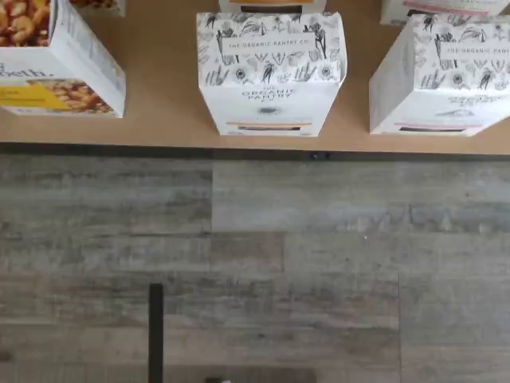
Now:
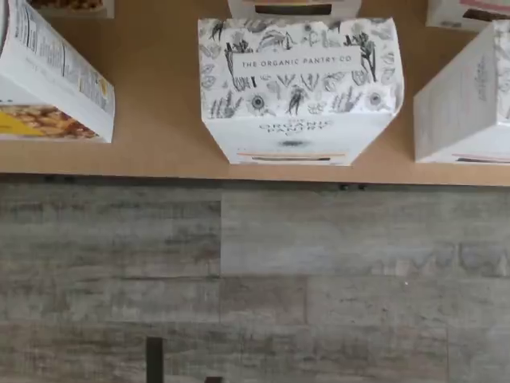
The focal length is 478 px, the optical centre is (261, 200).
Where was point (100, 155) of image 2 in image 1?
[112, 128]
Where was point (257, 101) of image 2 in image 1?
[240, 73]
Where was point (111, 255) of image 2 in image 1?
[119, 216]
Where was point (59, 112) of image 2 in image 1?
[86, 86]
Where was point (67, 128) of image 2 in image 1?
[89, 103]
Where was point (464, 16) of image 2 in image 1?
[407, 15]
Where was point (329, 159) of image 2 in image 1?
[299, 128]
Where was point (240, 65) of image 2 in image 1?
[227, 46]
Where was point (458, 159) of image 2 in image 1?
[400, 129]
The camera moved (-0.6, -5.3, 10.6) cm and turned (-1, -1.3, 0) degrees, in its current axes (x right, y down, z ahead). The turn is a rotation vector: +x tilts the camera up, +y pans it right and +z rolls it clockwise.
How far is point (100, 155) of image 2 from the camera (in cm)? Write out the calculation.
Same point in image 1: (112, 128)
Lens distortion: small
Corrected for the turn = (112, 128) rotated by (1, 1.3, 0) degrees = (123, 120)
Shift in y = 120 − 155 = -35 px
Pixels from centre = 120 − 200 = -80 px
Depth = (focal length × move down − pixels from centre × move ahead) / shift = (478 × (-5.3) − (-80) × 10.6) / (-35) = (-2533.4 − (-848)) / (-35) = -1685.4 / (-35) = 48.2 cm
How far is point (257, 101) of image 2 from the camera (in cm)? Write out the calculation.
Same point in image 1: (240, 73)
Lens distortion: small
Corrected for the turn = (240, 73) rotated by (1, 1.3, 0) degrees = (251, 64)
Shift in y = 64 − 101 = -37 px
Pixels from centre = 64 − 200 = -136 px
Depth = (focal length × move down − pixels from centre × move ahead) / shift = (478 × (-5.3) − (-136) × 10.6) / (-37) = (-2533.4 − (-1441.6)) / (-37) = -1091.8 / (-37) = 29.5 cm
